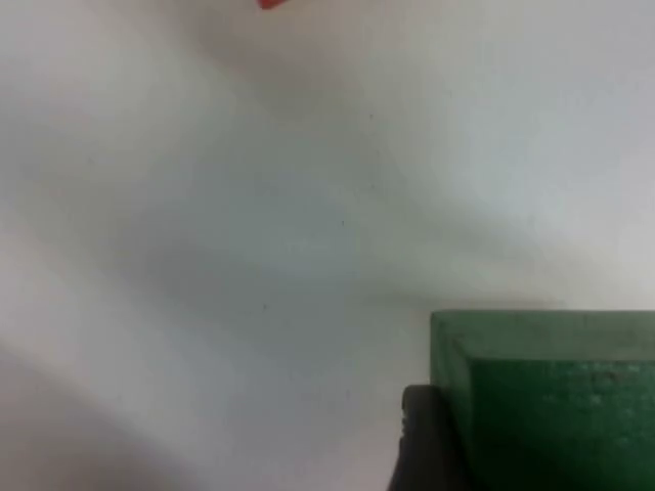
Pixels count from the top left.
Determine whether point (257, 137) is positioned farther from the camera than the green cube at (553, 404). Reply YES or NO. YES
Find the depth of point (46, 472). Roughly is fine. 18 centimeters
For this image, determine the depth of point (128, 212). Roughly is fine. 17 centimeters
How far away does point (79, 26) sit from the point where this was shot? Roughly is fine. 17 centimeters
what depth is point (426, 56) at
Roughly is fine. 17 centimeters
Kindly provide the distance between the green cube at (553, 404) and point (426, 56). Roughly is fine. 11 centimeters
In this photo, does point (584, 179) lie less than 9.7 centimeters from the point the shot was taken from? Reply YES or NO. NO
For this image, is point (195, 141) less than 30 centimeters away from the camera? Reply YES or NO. YES
